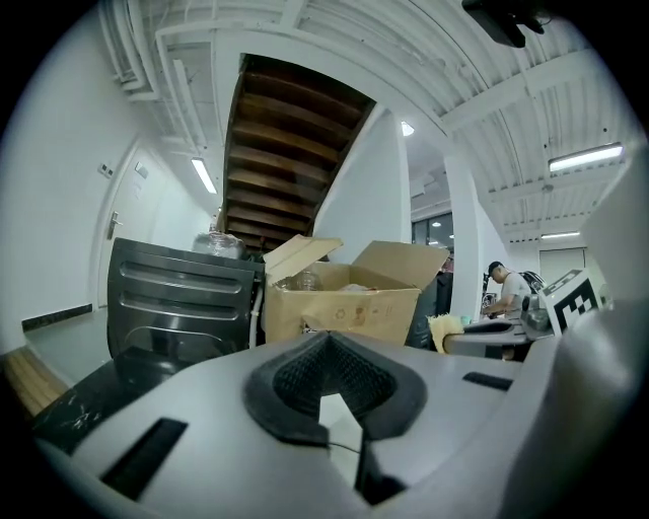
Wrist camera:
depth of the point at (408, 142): Approximately 57.7 inches.
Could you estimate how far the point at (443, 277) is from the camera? About 55.0 inches.
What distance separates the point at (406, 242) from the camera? Somewhere near 34.8 inches.
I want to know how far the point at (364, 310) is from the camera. Approximately 17.3 inches.
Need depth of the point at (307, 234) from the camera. 90.8 inches, roughly.
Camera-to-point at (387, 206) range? That's 39.7 inches.
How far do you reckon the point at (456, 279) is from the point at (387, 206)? 38.4 inches or so.
